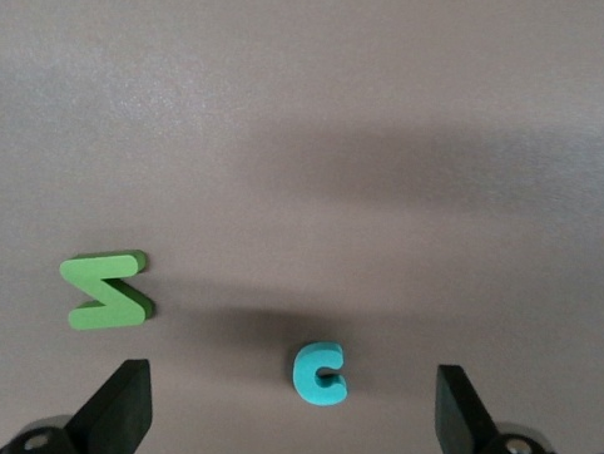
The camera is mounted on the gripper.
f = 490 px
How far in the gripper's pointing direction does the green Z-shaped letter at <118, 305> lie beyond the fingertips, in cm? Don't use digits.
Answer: three centimetres
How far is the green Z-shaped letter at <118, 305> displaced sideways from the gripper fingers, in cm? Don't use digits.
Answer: left by seven centimetres
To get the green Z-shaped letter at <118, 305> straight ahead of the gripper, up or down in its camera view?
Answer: up
